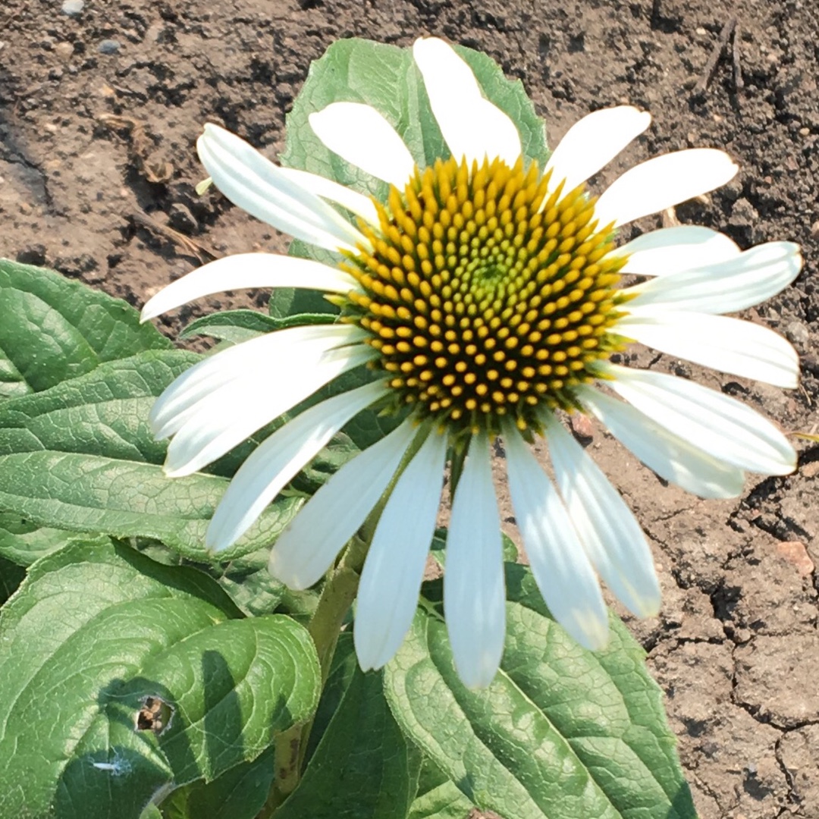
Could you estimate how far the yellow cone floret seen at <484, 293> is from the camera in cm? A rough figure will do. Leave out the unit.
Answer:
21
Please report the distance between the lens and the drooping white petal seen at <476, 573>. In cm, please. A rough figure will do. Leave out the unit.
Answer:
20
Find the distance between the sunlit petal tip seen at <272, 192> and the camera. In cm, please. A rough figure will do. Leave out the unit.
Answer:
21
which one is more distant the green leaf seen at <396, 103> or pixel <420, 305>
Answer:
green leaf seen at <396, 103>
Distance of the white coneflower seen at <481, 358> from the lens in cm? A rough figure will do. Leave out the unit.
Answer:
21
